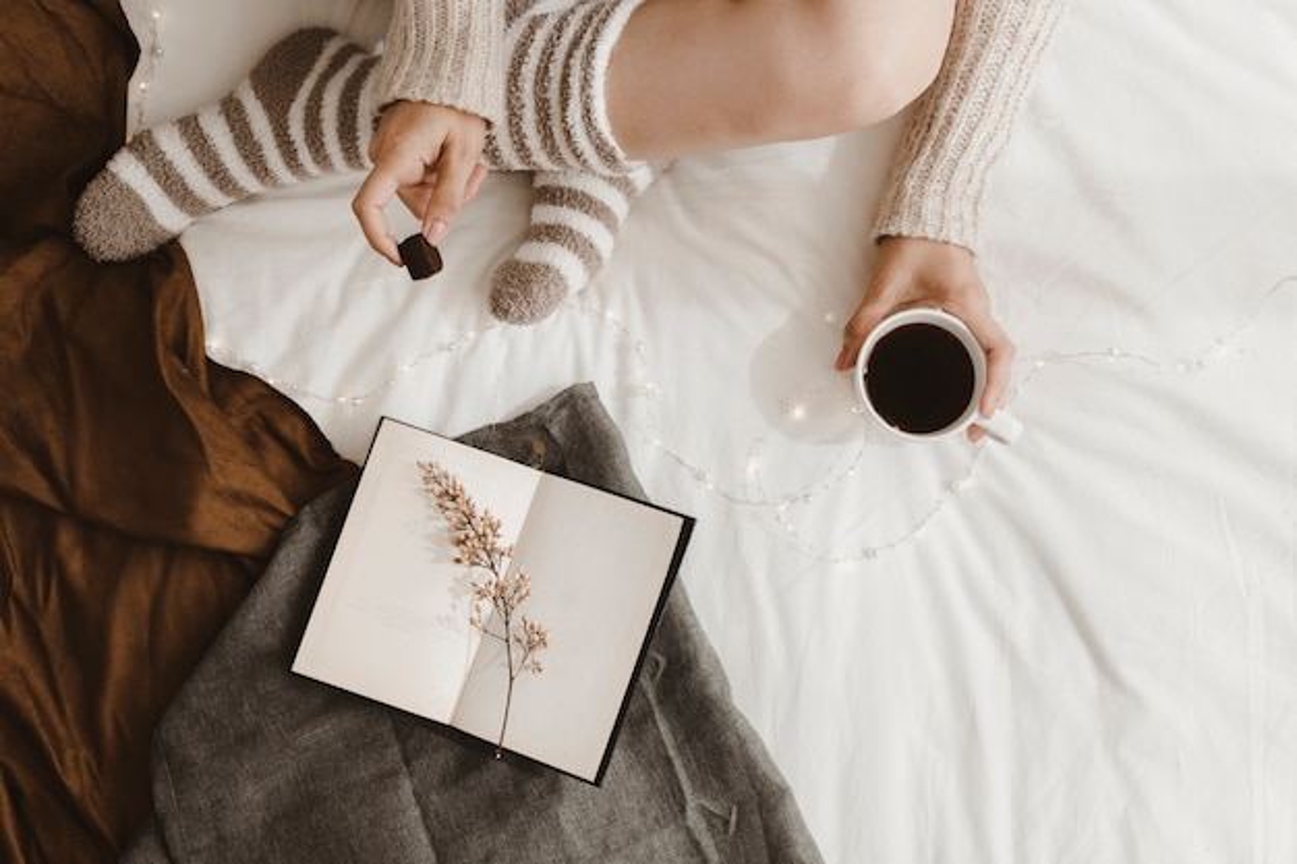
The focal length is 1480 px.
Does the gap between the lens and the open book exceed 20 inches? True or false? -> true
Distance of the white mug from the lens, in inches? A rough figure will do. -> 41 inches
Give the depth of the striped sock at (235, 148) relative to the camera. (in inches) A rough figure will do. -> 44 inches
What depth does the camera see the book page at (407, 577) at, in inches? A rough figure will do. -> 42 inches
